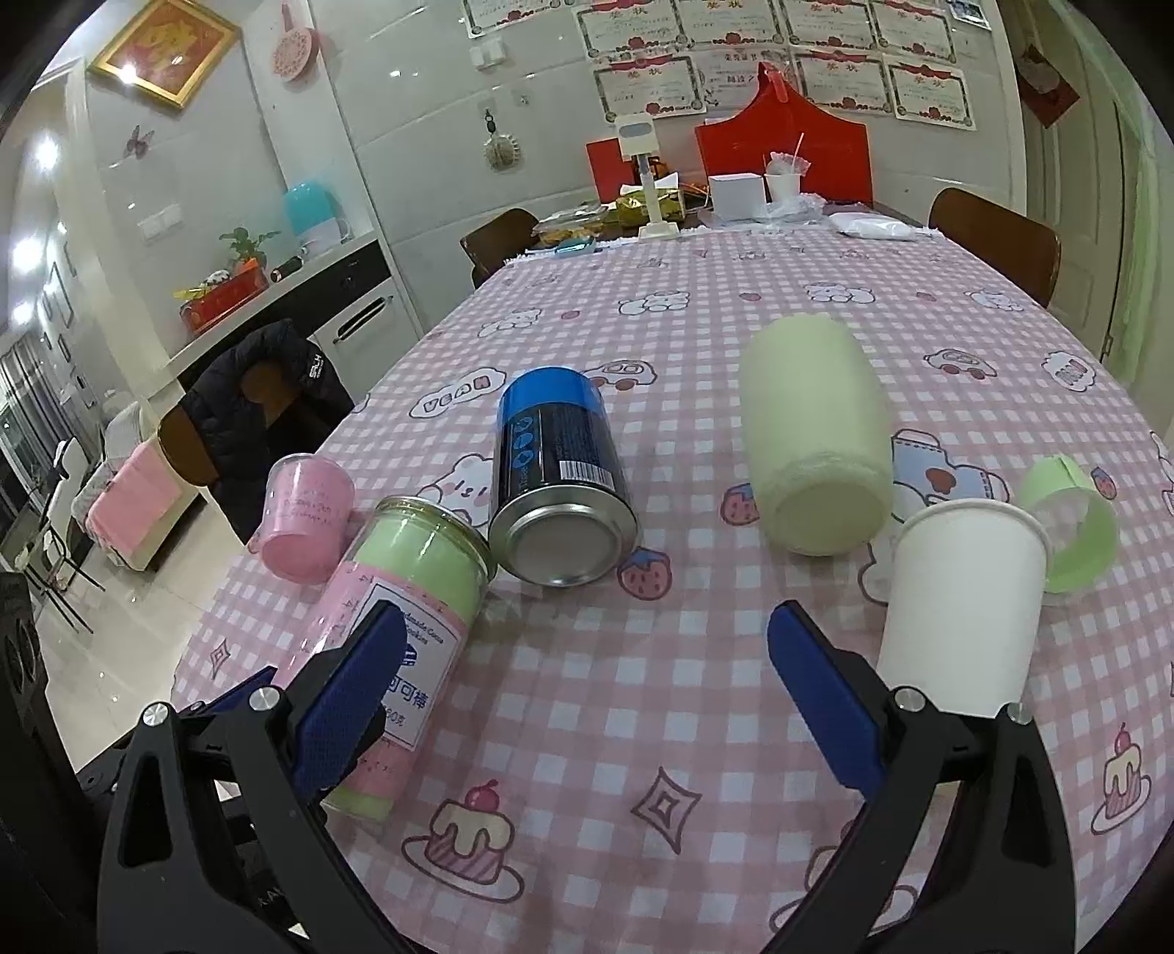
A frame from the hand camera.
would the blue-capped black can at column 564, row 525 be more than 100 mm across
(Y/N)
N.

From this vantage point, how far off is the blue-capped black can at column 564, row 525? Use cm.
It's about 18.6 cm away.

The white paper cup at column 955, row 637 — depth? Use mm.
The depth is 96 mm.

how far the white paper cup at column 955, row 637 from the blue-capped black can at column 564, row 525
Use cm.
It comes to 15.3 cm.

